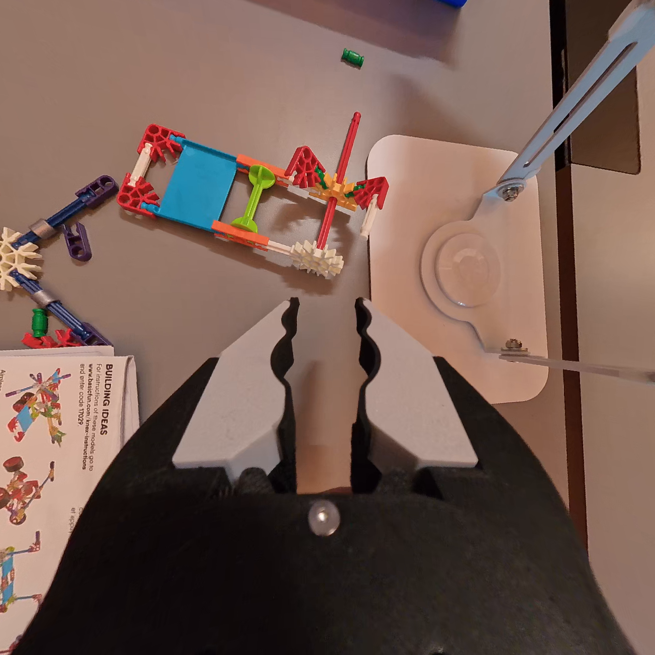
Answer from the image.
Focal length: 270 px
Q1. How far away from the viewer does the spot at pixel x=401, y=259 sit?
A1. Depth: 225 millimetres.

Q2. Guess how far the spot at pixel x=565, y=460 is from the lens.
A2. I'd say 254 millimetres.

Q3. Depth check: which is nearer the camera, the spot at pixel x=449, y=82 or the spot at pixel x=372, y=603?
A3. It looks like the spot at pixel x=372, y=603 is nearer.

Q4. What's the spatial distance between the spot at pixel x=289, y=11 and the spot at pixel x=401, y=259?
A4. The distance is about 215 millimetres.

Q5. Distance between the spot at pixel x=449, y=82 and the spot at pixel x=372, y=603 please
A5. I get 347 millimetres.

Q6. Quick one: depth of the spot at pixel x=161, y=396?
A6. Estimated at 185 millimetres.

